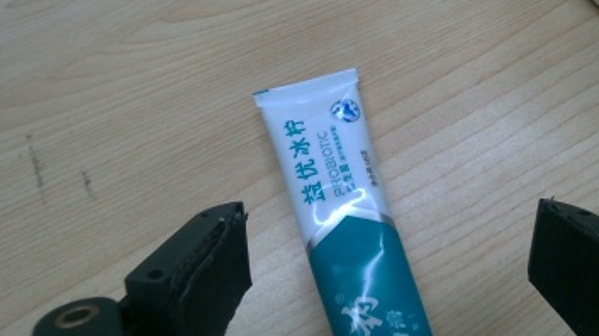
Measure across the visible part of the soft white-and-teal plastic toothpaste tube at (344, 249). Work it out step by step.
Actual span ≈ 3.3 cm
Edge pixels: (310, 259), (397, 234)
Apparent span = √((397 − 310)² + (259 − 234)²) = 91 px
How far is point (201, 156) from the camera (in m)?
0.17
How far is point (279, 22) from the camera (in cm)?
18.2
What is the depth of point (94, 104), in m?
0.18
